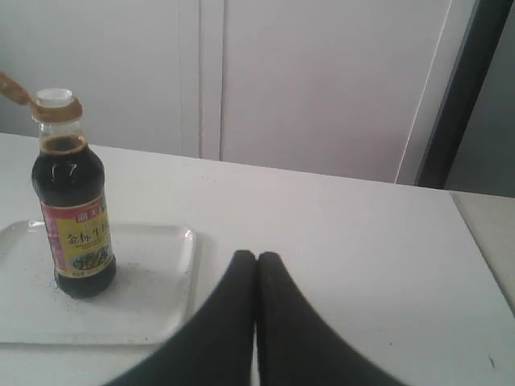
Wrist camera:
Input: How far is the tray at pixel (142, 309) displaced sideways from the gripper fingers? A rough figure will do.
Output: Left: 13 centimeters
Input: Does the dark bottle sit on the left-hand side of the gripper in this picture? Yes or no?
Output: Yes
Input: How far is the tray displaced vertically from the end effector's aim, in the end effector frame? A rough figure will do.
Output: Down: 23 centimeters
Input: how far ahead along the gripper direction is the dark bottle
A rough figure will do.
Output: 26 centimeters
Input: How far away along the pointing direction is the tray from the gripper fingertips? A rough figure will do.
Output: 27 centimeters
